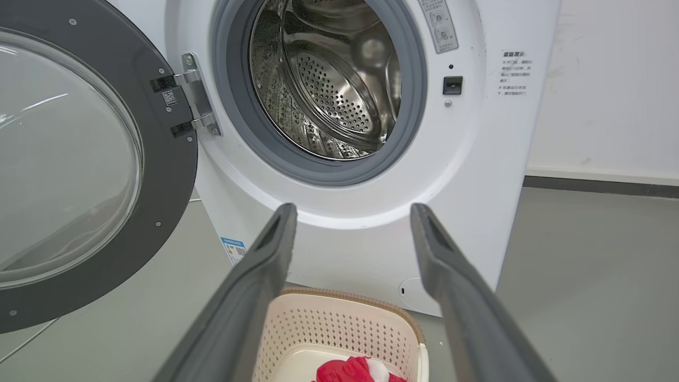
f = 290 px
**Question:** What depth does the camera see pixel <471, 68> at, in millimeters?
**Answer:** 339

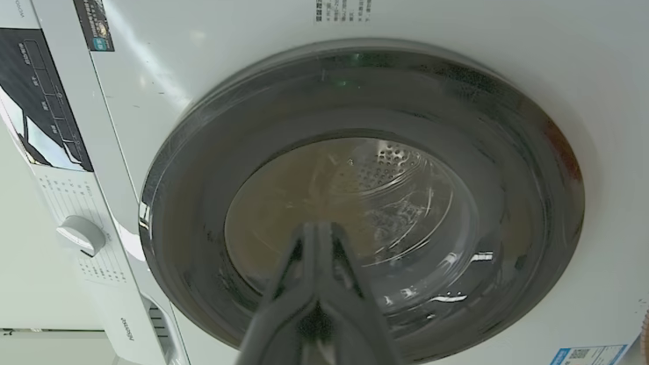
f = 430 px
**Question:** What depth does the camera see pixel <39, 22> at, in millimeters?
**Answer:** 377

